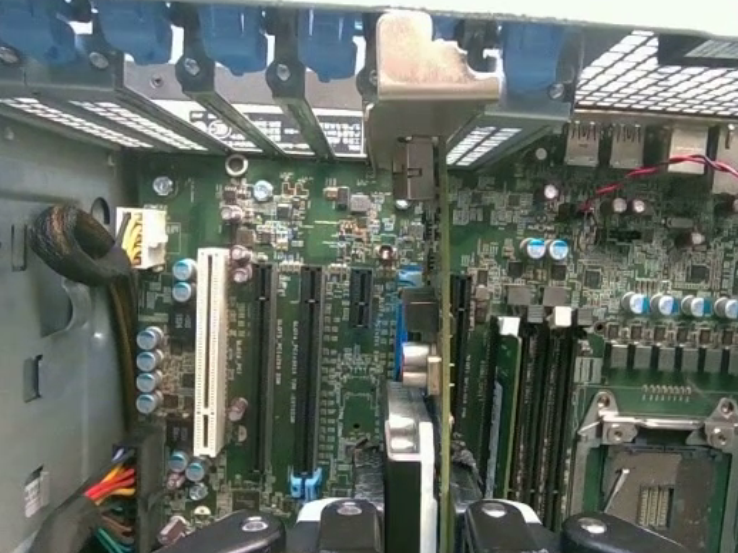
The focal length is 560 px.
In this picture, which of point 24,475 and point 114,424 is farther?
point 114,424

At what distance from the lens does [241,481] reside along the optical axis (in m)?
0.245

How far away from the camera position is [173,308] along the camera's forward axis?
0.784ft

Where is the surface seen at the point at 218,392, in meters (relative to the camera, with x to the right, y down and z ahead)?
(-0.063, 0.049, 0.234)

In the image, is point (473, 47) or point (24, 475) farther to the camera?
point (24, 475)

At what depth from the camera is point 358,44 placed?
12.0 centimetres

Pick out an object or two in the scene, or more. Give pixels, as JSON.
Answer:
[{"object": "gpu", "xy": [412, 486]}]

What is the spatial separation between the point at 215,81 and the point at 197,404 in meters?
0.146

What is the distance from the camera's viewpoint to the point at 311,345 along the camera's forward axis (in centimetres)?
23.9

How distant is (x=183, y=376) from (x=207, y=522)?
0.219ft

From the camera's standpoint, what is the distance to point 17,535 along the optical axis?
17.7 centimetres

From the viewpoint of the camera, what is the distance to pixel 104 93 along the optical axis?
0.426ft

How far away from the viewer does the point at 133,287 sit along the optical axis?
9.22 inches

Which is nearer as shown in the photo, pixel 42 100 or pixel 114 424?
pixel 42 100

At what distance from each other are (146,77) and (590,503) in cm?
23.8

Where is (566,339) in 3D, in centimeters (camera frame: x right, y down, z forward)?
(8.3, 2.7, 23.4)

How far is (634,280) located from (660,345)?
31 millimetres

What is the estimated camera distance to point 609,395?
0.789 feet
